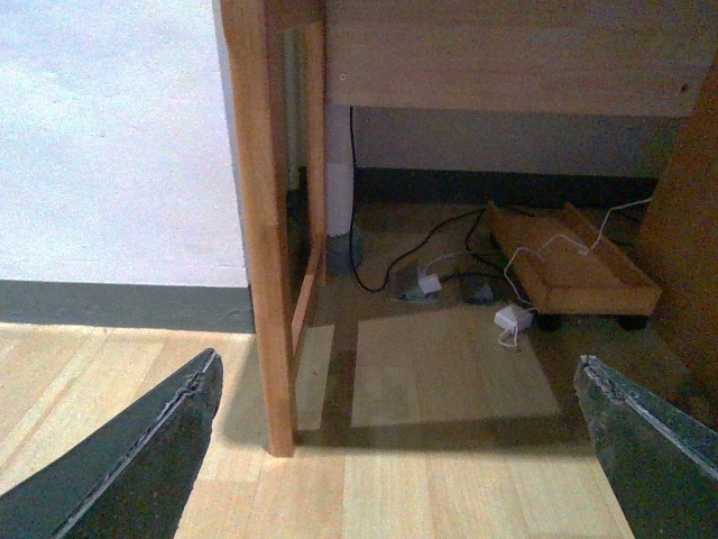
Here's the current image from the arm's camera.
what depth is the desk leg at [264, 225] at
No need to be exact. -> 18in
Which has the lower depth value, the surface at [22, 372] or the surface at [304, 494]? -> the surface at [304, 494]
Please verify whether the lens is less than 1in from the surface at [635, 501]. Answer yes or no. -> no
Tell me the distance between the camera and the surface at [19, 148]. No need to be exact. -> 29in
